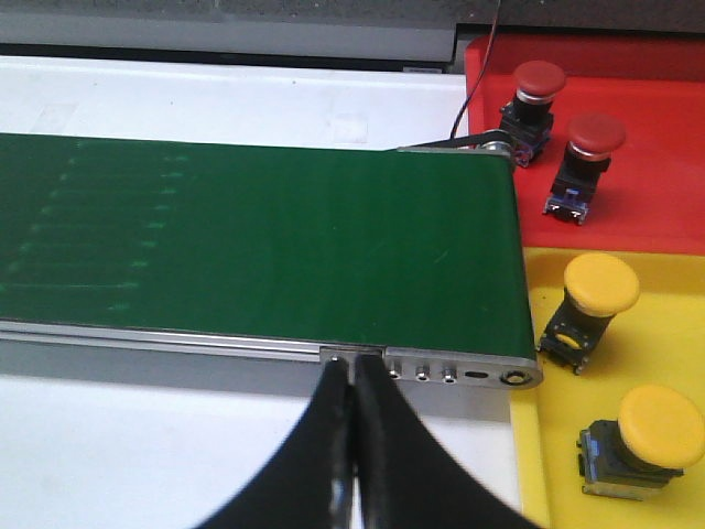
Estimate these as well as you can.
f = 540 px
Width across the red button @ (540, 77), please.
3.5 cm
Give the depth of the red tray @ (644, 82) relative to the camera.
The depth is 51.4 cm.
